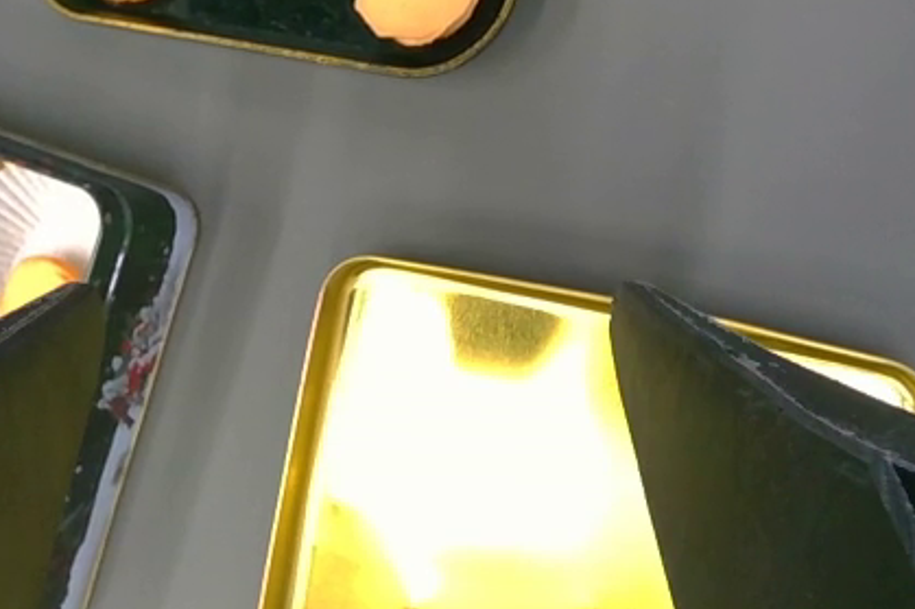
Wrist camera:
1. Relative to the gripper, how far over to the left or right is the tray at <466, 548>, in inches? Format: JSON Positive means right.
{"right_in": 1.3}
